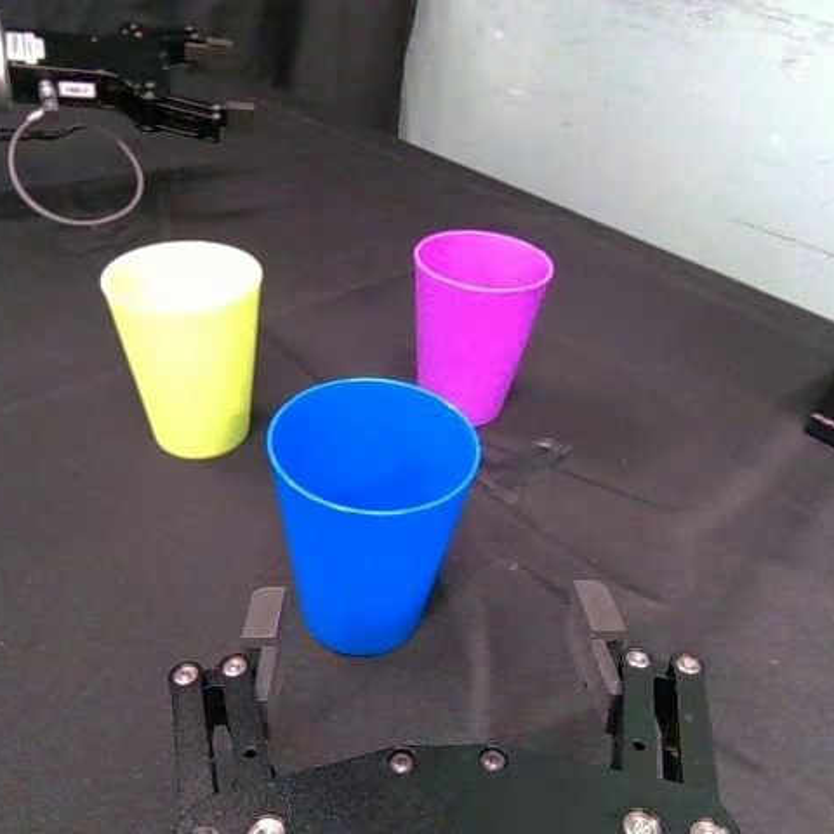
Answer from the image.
In real life, the blue cup at (372, 456) is about 8.9cm long.
The blue cup at (372, 456) is approximately 5.6cm in width.
The vector from the blue cup at (372, 456) to the purple cup at (511, 273) has a length of 14.5cm.
Weighing the blue cup at (372, 456) against the purple cup at (511, 273) for camera distance, the nearer is the blue cup.
